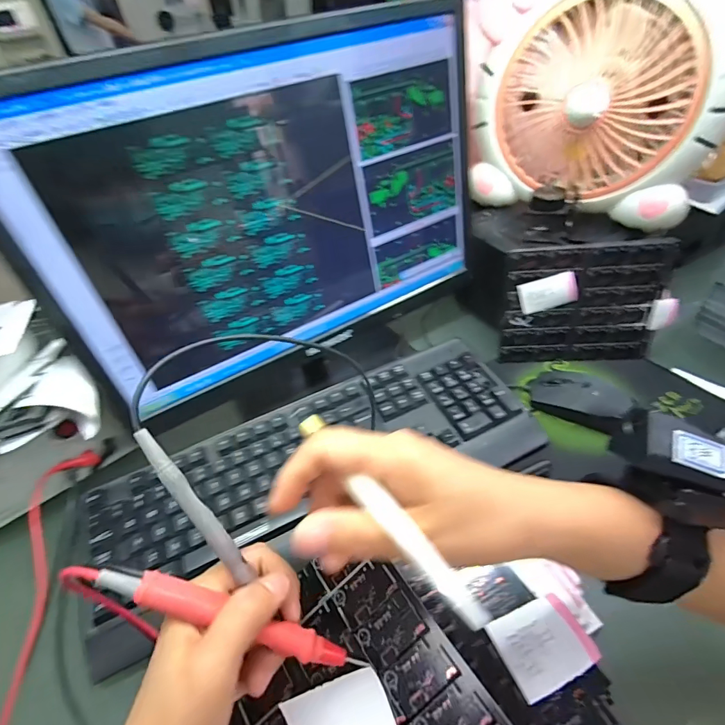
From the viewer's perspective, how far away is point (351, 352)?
0.566 meters

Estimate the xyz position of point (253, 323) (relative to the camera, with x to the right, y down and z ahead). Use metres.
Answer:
(-0.110, -0.040, 0.412)

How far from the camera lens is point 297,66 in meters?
0.330

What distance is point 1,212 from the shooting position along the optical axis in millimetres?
279

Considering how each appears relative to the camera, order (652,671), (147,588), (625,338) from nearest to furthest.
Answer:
(147,588) < (652,671) < (625,338)

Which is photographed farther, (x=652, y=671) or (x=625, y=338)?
(x=625, y=338)

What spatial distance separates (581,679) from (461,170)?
18.22 inches

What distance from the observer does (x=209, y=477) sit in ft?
1.284

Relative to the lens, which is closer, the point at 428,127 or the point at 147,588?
the point at 147,588

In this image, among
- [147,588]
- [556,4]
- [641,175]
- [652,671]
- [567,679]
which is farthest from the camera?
[641,175]

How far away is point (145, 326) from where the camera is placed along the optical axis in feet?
1.838

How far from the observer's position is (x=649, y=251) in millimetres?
445

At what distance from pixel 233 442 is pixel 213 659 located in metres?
0.241

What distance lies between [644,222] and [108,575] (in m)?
0.589

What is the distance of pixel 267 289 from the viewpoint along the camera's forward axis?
0.405 meters

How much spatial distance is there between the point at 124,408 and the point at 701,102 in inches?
24.23

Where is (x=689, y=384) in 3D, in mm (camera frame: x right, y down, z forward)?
(371, 25, 468)

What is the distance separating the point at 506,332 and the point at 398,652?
0.372 m

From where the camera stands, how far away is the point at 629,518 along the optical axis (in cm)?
20.3

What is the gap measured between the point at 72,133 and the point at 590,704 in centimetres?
49.8

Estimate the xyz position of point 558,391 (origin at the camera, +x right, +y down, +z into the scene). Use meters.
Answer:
(0.211, 0.032, 0.444)

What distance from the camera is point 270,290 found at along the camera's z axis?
40.7 cm
